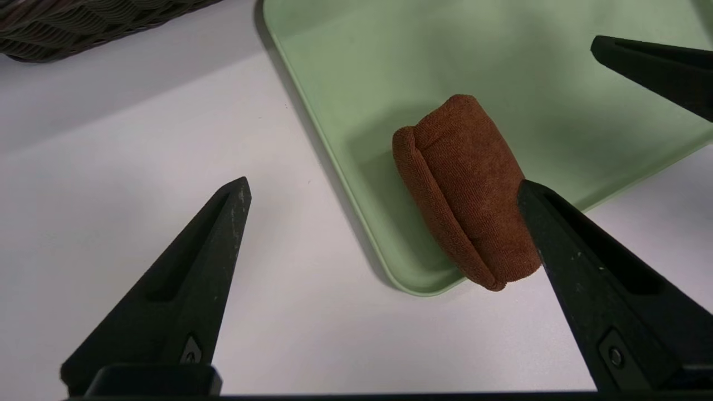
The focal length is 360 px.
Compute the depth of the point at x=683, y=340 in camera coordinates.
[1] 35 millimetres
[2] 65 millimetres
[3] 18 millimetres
2

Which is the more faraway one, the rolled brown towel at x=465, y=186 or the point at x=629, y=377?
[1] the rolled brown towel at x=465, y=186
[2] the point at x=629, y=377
1

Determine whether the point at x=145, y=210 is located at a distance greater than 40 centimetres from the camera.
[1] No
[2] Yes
1

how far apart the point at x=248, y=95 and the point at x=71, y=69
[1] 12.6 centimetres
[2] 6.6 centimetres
1

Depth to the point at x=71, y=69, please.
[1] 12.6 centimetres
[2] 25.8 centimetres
2

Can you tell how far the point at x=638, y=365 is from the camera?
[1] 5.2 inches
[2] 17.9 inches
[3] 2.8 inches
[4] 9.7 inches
3

